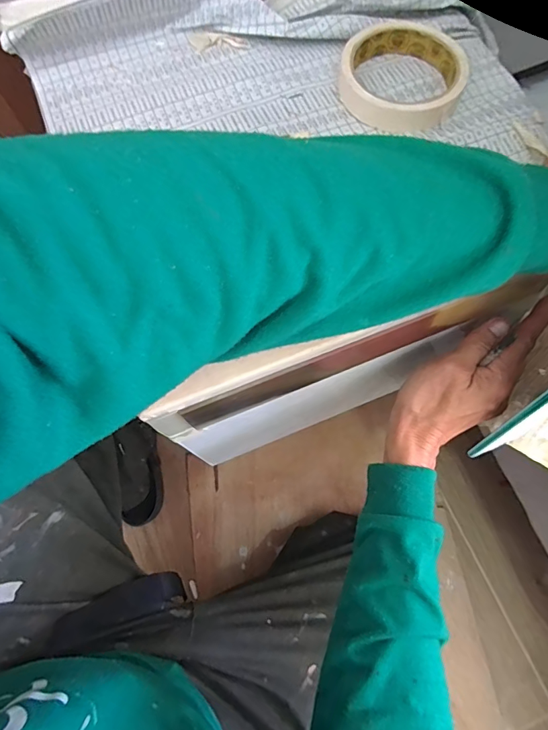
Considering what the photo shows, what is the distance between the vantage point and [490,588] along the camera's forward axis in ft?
2.233

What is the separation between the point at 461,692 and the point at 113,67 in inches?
35.51

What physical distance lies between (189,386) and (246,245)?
0.133 meters

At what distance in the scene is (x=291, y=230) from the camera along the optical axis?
0.134 m

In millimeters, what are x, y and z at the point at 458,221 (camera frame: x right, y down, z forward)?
(70, -54, 157)

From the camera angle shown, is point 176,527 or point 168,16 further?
point 176,527

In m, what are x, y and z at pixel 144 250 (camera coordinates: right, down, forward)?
(-0.036, -0.032, 0.117)

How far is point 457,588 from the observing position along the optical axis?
27.02 inches

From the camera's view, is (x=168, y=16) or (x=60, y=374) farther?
(x=168, y=16)

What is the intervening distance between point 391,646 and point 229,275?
0.280 metres

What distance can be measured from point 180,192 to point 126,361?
2.32 inches

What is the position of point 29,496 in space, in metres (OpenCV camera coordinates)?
(-0.226, 0.121, 0.385)

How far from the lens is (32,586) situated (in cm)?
38.1

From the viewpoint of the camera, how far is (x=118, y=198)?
0.111 meters

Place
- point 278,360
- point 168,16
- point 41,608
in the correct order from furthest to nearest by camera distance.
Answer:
point 41,608 → point 168,16 → point 278,360

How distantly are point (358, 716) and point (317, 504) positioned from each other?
466 mm

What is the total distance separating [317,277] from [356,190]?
3.1 cm

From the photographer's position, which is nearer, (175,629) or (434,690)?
(434,690)

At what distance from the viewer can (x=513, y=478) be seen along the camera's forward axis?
535mm

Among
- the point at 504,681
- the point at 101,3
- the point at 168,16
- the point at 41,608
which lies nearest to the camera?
the point at 101,3

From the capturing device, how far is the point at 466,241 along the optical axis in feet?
0.537

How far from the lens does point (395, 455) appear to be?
327 mm

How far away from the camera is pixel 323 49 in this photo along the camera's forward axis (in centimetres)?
33.1
